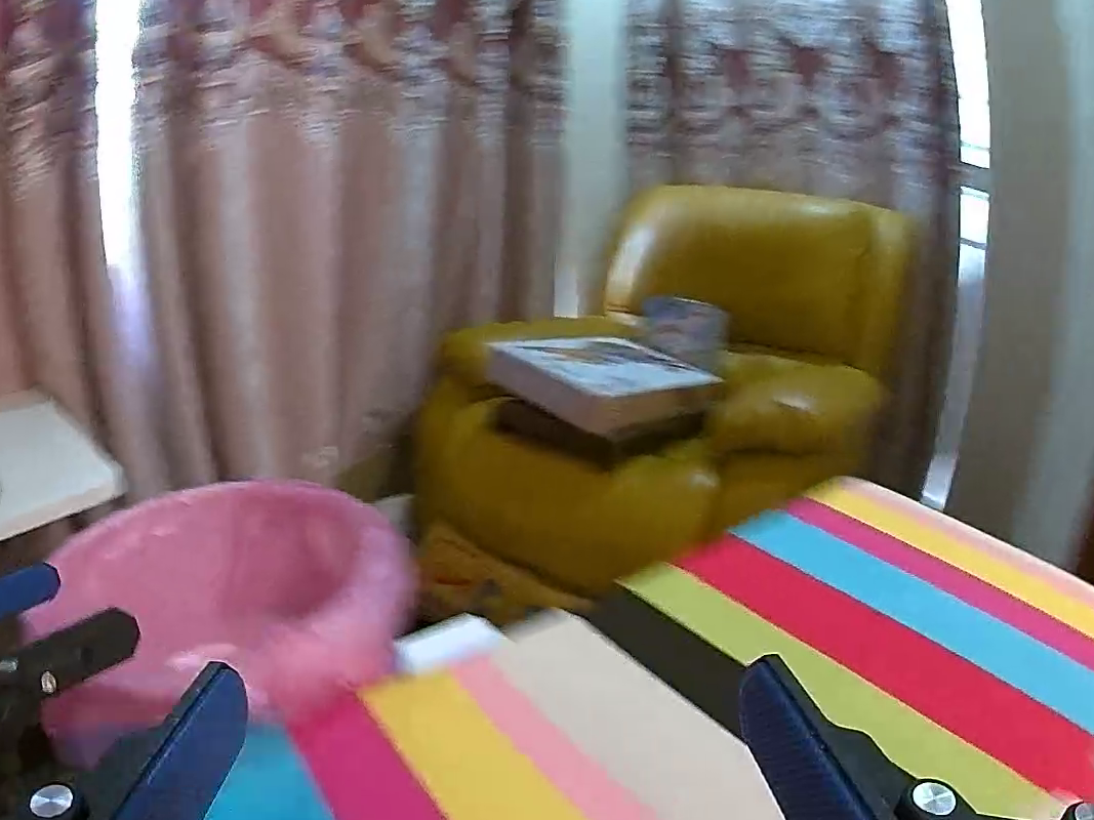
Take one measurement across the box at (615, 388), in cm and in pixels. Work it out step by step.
Real size ≈ 38.9 cm
Edges: (502, 342), (682, 416)
Size in the image = sqrt((682 - 502)^2 + (416 - 342)^2) = 195 px
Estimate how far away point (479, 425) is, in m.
1.277
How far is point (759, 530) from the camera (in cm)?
45.5
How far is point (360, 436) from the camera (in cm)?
147.0
